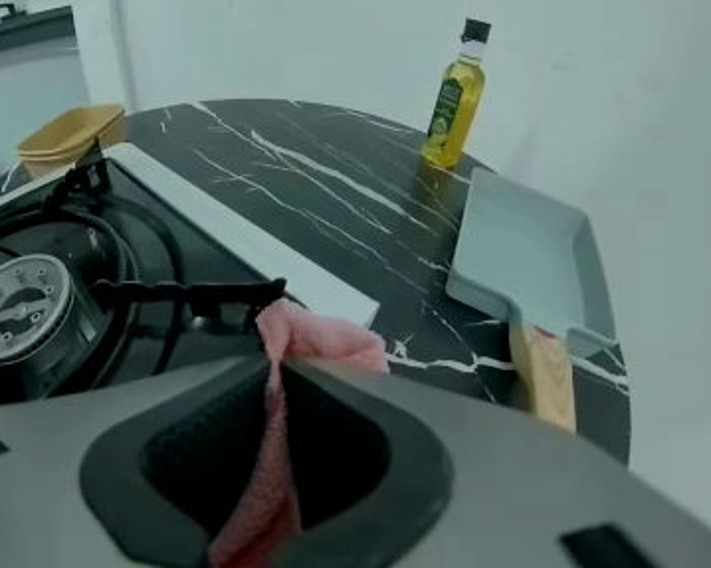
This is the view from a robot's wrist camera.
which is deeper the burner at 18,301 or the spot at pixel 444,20 I think the spot at pixel 444,20.
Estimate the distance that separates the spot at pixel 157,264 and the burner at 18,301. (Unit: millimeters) 86 millimeters
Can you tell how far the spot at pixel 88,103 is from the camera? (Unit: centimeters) Roughly 69.0 centimeters.
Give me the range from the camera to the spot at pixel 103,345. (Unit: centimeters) Its depth is about 9.6 centimeters.
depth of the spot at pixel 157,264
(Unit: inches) About 5.3 inches.
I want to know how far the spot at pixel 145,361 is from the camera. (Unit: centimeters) Approximately 10.3 centimeters.
